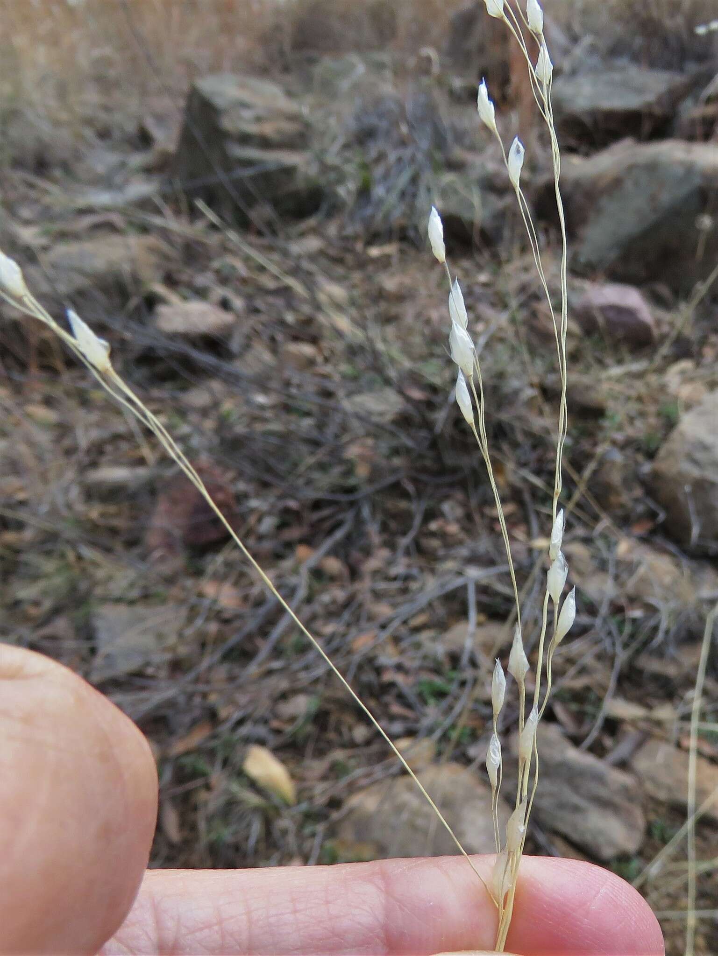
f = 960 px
From the image, the width of the reddish rock located at x=188, y=515 is estimated at 3.0 inches.
